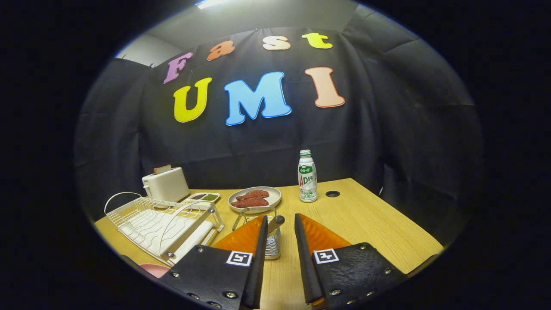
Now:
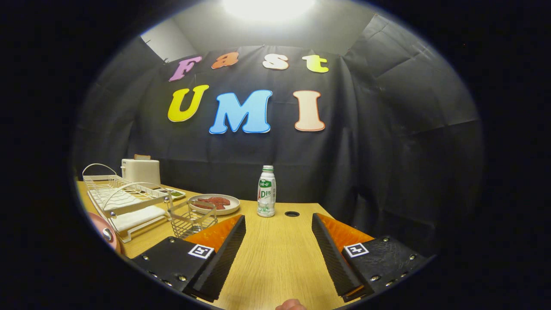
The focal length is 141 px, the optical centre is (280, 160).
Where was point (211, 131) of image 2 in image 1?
[228, 123]
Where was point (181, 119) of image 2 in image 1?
[191, 118]
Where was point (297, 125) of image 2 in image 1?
[317, 103]
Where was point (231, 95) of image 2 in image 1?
[239, 82]
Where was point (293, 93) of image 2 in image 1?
[305, 71]
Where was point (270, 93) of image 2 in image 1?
[281, 74]
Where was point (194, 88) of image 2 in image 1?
[196, 84]
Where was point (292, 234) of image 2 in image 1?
[343, 215]
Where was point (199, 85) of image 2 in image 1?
[200, 80]
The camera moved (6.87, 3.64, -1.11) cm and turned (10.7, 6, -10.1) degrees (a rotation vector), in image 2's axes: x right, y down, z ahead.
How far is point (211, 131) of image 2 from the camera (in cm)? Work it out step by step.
In image 1: (228, 123)
Lens distortion: too large to triangulate
Depth ~ 68.2 cm
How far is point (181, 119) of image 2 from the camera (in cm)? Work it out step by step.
In image 1: (191, 118)
Lens distortion: too large to triangulate
Depth ~ 68.2 cm
